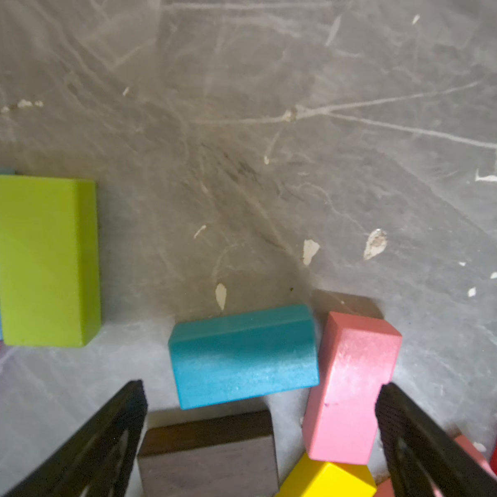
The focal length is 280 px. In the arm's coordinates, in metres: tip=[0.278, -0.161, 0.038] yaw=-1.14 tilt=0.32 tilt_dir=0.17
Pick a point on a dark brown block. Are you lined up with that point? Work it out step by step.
Dark brown block: pixel (211, 458)
Spot straight below the gripper: (252, 363)
Offset right in the image ≈ -0.019 m
Offset up in the image ≈ -0.043 m
Image right, in the arm's axes = (cos(yaw), sin(yaw)) = (cos(-1.14), sin(-1.14)) = (0.418, -0.909)
Image up, in the arm's axes = (-sin(yaw), cos(yaw)) = (0.909, 0.418)
Move = offset right · image right + offset up · image up = -0.019 · (0.418, -0.909) + (-0.043) · (0.909, 0.418) = (-0.047, -0.001) m
New position = tip + move = (0.278, -0.161) + (-0.047, -0.001) = (0.231, -0.162) m
Length of the move = √((-0.047)² + (-0.001)²) = 0.047 m
Lined up (within 0.02 m)? 0.047 ≥ 0.02, so no
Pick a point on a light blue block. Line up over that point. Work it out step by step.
Light blue block: pixel (241, 356)
Spot straight below the gripper: (252, 363)
Offset right in the image ≈ -0.005 m
Offset up in the image ≈ 0.003 m
Image right, in the arm's axes = (cos(yaw), sin(yaw)) = (cos(-1.14), sin(-1.14)) = (0.418, -0.909)
Image up, in the arm's axes = (-sin(yaw), cos(yaw)) = (0.909, 0.418)
Move = offset right · image right + offset up · image up = -0.005 · (0.418, -0.909) + 0.003 · (0.909, 0.418) = (0.001, 0.006) m
New position = tip + move = (0.278, -0.161) + (0.001, 0.006) = (0.279, -0.155) m
Length of the move = √(0.001² + 0.006²) = 0.006 m
Lined up before moving (within 0.02 m)? 0.006 < 0.02, so yes
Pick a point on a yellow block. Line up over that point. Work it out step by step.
Yellow block: pixel (316, 478)
Spot straight below the gripper: (252, 363)
Offset right in the image ≈ 0.028 m
Offset up in the image ≈ -0.056 m
Image right, in the arm's axes = (cos(yaw), sin(yaw)) = (cos(-1.14), sin(-1.14)) = (0.418, -0.909)
Image up, in the arm's axes = (-sin(yaw), cos(yaw)) = (0.909, 0.418)
Move = offset right · image right + offset up · image up = 0.028 · (0.418, -0.909) + (-0.056) · (0.909, 0.418) = (-0.039, -0.049) m
New position = tip + move = (0.278, -0.161) + (-0.039, -0.049) = (0.239, -0.210) m
Length of the move = √((-0.039)² + (-0.049)²) = 0.063 m
Lined up before moving (within 0.02 m)? 0.063 ≥ 0.02, so no
